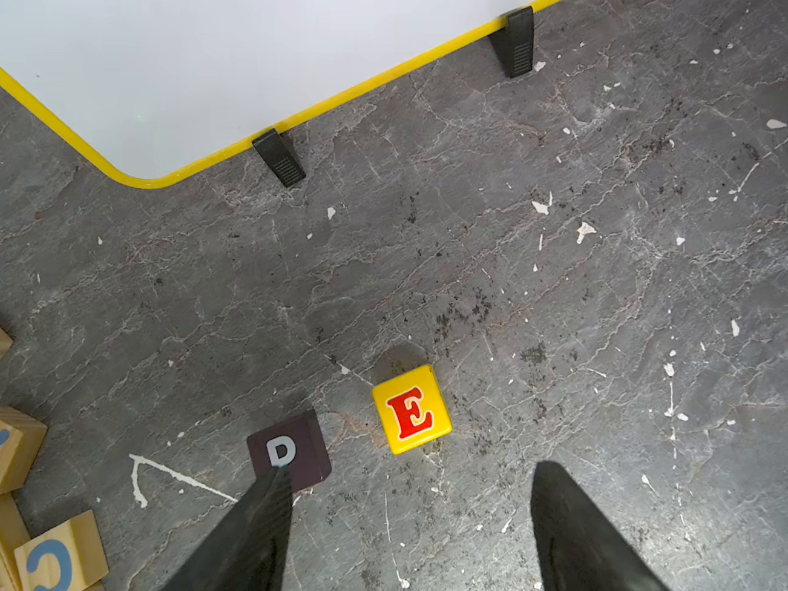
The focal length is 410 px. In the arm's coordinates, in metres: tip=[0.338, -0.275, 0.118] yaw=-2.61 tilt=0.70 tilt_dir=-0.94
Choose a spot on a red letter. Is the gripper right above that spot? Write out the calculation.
Red letter: at (406, 409)
Going straight down, the gripper lands at: (427, 431)
Error right in the image ≈ -0.009 m
Error up in the image ≈ 0.009 m
Image right, in the arm's axes = (cos(yaw), sin(yaw)) = (cos(-2.61), sin(-2.61)) = (-0.862, -0.507)
Image up, in the arm's axes = (-sin(yaw), cos(yaw)) = (0.507, -0.862)
Move = error right × image right + error up × image up = -0.009 × (-0.862, -0.507) + 0.009 × (0.507, -0.862) = (0.012, -0.003) m
Target = tip + move = (0.338, -0.275) + (0.012, -0.003) = (0.350, -0.278) m
Distance to move = √(0.012² + (-0.003)²) = 0.012 m
Lined up (within 0.02 m)? 0.012 < 0.02, so yes
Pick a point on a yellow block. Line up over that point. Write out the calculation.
Yellow block: at (63, 565)
Going straight down, the gripper lands at: (427, 431)
Error right in the image ≈ -0.170 m
Error up in the image ≈ -0.058 m
Image right, in the arm's axes = (cos(yaw), sin(yaw)) = (cos(-2.61), sin(-2.61)) = (-0.862, -0.507)
Image up, in the arm's axes = (-sin(yaw), cos(yaw)) = (0.507, -0.862)
Move = error right × image right + error up × image up = -0.170 × (-0.862, -0.507) + (-0.058) × (0.507, -0.862) = (0.117, 0.136) m
Target = tip + move = (0.338, -0.275) + (0.117, 0.136) = (0.455, -0.139) m
Distance to move = √(0.117² + 0.136²) = 0.179 m
Lined up before moving (within 0.02 m)? 0.179 ≥ 0.02, so no
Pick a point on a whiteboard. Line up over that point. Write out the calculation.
Whiteboard: at (172, 33)
Going straight down, the gripper lands at: (427, 431)
Error right in the image ≈ -0.099 m
Error up in the image ≈ 0.149 m
Image right, in the arm's axes = (cos(yaw), sin(yaw)) = (cos(-2.61), sin(-2.61)) = (-0.862, -0.507)
Image up, in the arm's axes = (-sin(yaw), cos(yaw)) = (0.507, -0.862)
Move = error right × image right + error up × image up = -0.099 × (-0.862, -0.507) + 0.149 × (0.507, -0.862) = (0.161, -0.078) m
Target = tip + move = (0.338, -0.275) + (0.161, -0.078) = (0.499, -0.353) m
Distance to move = √(0.161² + (-0.078)²) = 0.179 m
Lined up before moving (within 0.02 m)? 0.179 ≥ 0.02, so no
